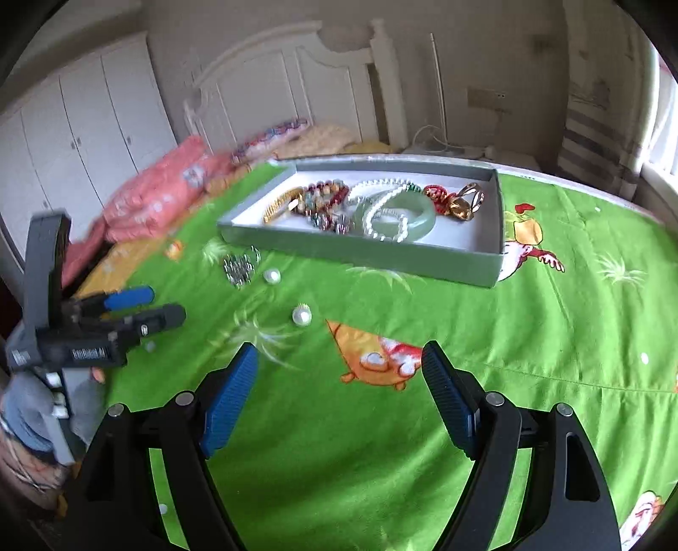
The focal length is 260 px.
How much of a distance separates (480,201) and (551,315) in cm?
13.5

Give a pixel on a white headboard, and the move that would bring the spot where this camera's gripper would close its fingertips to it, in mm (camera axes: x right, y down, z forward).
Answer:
(288, 85), offset (-252, -969, 846)

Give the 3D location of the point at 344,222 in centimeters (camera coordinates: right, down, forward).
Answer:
(0.3, -5.4, 23.9)

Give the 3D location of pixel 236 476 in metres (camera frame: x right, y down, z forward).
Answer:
(-0.059, 0.111, 0.108)

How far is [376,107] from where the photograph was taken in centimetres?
90.1

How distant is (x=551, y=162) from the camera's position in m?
0.685

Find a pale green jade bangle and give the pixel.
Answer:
(420,216)

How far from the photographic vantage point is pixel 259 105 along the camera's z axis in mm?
1124

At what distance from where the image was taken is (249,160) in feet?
2.987

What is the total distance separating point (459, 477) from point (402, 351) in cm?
8.4

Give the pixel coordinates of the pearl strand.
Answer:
(382,204)

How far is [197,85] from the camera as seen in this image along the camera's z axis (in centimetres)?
116.0

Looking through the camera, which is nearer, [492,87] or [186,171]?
[492,87]

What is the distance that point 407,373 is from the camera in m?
0.141

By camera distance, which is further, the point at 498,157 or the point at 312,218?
the point at 498,157

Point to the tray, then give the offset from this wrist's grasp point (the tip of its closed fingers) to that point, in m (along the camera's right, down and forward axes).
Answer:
[360, 254], offset (0.014, -0.057, 0.077)

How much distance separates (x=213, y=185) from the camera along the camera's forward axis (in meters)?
1.029

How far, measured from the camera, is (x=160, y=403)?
0.150 m

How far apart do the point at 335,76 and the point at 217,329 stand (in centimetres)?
112.4

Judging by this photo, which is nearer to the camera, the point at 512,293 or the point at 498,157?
the point at 512,293

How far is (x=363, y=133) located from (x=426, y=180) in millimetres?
885
